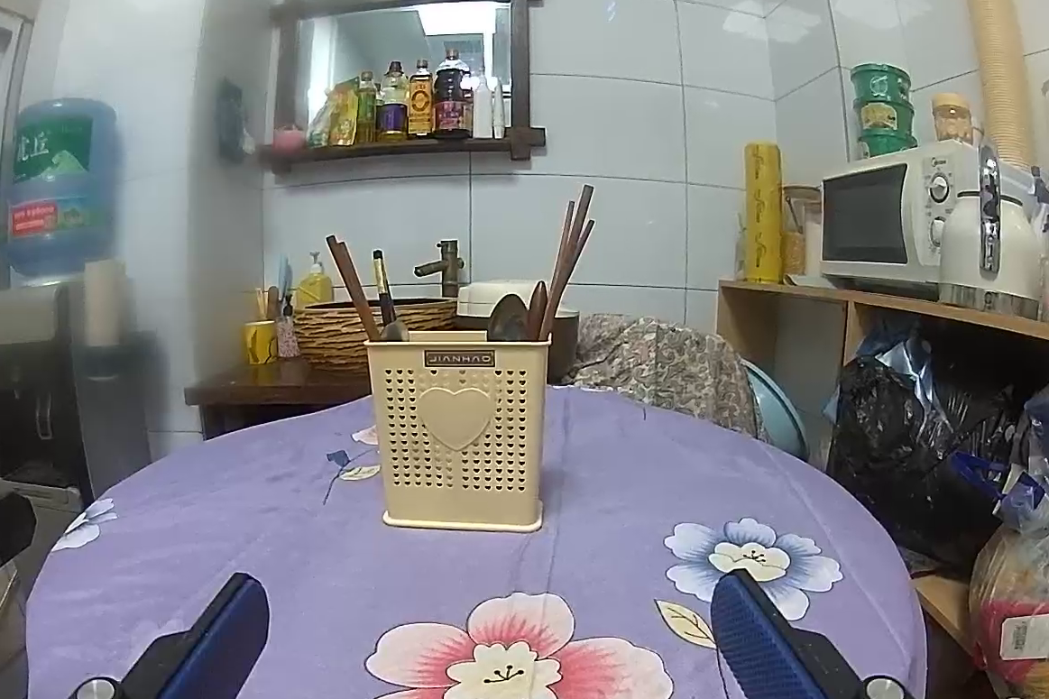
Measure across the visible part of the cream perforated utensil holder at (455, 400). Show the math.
Real size: about 12.8 cm
Edge pixels: (377, 427), (541, 433)
Size in pixels = sqrt((541 - 377)^2 + (433 - 427)^2) = 164 px
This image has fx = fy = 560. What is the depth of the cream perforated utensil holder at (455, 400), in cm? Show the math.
Depth = focal length * real size / size in pixels = 560 * 12.8 / 164 = 43.7 cm
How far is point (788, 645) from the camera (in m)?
0.080
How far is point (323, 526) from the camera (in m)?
0.446
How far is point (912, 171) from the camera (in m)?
0.665
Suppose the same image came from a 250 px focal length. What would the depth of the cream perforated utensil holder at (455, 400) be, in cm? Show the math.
Depth = focal length * real size / size in pixels = 250 * 12.8 / 164 = 19.5 cm
